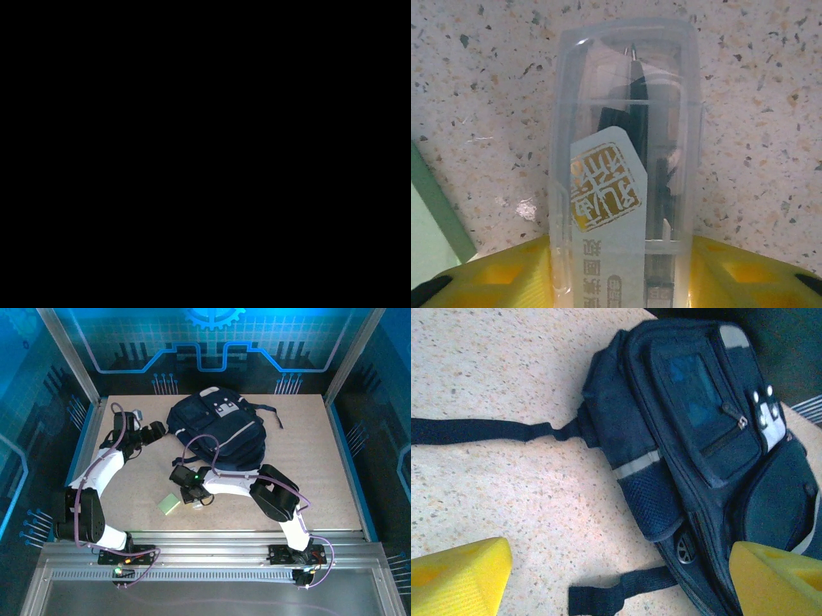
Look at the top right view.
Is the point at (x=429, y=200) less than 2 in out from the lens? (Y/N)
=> N
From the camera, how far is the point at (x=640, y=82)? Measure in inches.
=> Around 3.2 in.
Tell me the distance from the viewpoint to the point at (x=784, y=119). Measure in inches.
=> I'd say 3.3 in.
